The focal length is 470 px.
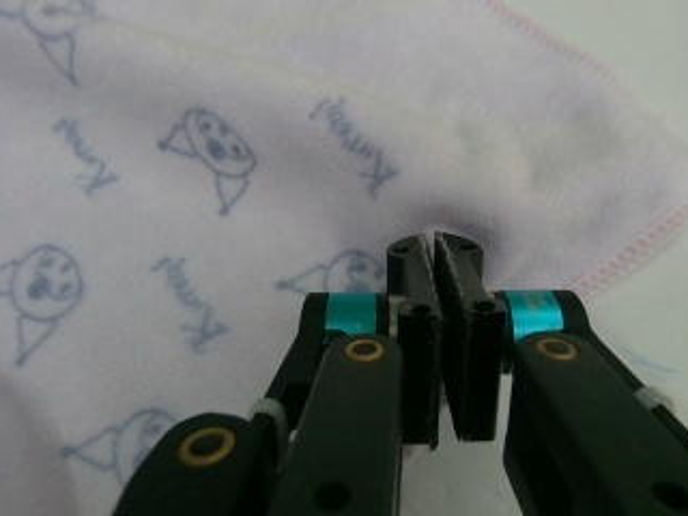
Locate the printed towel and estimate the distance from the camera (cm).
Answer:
[196,162], 12.7 cm

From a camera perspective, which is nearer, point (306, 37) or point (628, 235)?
point (628, 235)

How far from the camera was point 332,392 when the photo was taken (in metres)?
0.06

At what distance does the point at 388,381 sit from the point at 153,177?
93 millimetres

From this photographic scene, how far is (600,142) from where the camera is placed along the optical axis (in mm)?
121

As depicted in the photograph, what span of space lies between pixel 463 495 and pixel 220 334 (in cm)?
6.2

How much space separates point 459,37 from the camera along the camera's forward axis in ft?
0.44

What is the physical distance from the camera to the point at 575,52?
0.13 metres

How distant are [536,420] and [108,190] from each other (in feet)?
0.38

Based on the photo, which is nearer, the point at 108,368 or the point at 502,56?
the point at 108,368

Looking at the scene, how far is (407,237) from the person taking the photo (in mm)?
112

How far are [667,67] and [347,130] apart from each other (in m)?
0.09

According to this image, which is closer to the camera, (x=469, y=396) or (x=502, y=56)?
(x=469, y=396)

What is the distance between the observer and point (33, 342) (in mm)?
112

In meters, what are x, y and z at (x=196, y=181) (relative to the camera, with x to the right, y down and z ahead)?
(-0.038, -0.020, 0.126)

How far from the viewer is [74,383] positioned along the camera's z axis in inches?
4.22

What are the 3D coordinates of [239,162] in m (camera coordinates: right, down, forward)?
(-0.027, -0.025, 0.124)

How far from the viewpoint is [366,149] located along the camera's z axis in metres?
0.11
